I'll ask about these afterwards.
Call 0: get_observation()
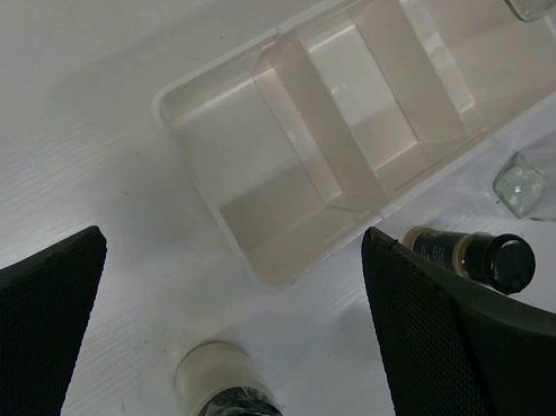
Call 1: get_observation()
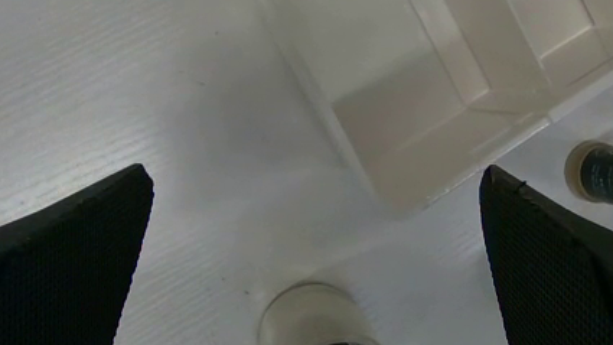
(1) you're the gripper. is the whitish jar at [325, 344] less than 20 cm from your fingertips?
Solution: Yes
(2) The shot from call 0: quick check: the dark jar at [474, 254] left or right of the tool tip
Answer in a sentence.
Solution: With the gripper as reference, the dark jar at [474, 254] sits to the right.
